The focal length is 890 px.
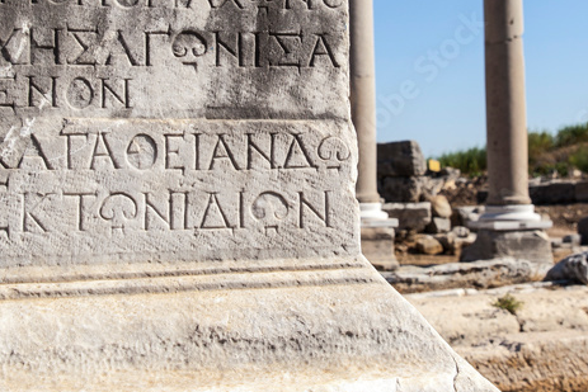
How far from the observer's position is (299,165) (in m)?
3.07

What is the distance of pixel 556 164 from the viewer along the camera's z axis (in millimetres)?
26410

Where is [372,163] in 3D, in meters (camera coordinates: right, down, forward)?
(1.05, -0.45, 11.94)

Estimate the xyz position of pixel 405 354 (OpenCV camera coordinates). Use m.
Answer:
(0.36, 0.51, 2.93)

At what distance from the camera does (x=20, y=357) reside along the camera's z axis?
2671mm

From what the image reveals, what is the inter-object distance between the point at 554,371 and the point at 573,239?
11.1m

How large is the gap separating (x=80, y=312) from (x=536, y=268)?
307 inches

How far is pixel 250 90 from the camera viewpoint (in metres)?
3.02

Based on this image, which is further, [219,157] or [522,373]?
[522,373]

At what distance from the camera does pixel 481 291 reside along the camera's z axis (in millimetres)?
8227

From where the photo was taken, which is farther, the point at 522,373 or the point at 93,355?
the point at 522,373

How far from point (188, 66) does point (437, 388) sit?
4.28 ft

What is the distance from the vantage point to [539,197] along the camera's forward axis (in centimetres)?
2153

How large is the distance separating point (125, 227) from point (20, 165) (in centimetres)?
39

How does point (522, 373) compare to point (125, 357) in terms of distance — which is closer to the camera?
point (125, 357)

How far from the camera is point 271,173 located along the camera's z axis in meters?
3.04

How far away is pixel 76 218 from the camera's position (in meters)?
2.88

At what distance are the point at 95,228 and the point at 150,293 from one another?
275 millimetres

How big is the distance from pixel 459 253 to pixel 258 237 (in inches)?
499

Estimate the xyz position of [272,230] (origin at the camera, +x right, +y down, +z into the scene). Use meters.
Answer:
(-0.07, 0.11, 3.04)

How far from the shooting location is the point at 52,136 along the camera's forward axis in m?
2.87
